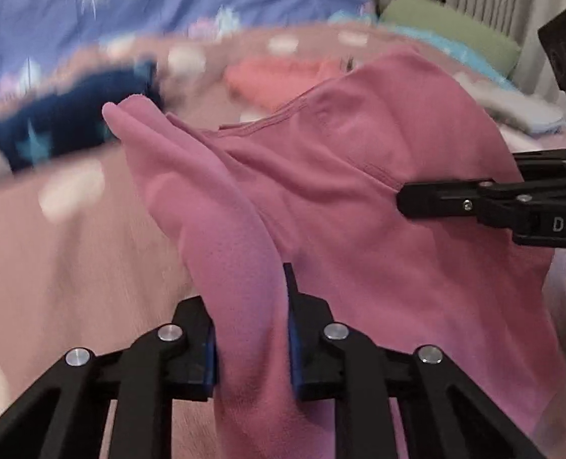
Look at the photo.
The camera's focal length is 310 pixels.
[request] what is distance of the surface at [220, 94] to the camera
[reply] about 0.459 m
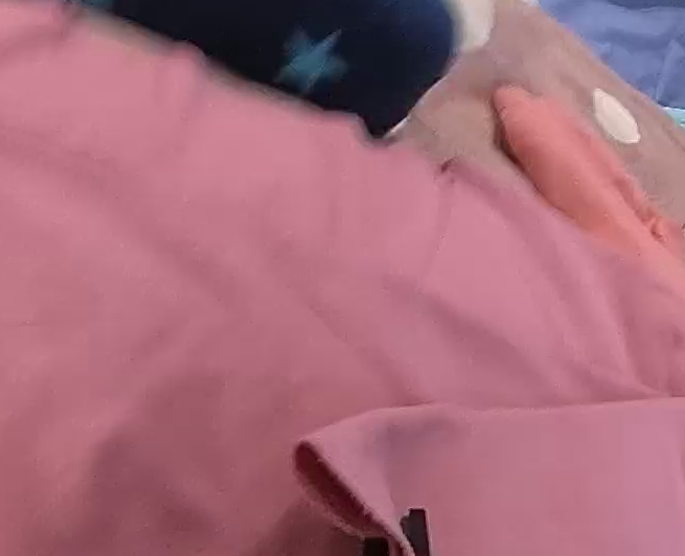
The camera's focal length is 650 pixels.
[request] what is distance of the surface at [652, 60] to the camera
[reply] about 0.882 m
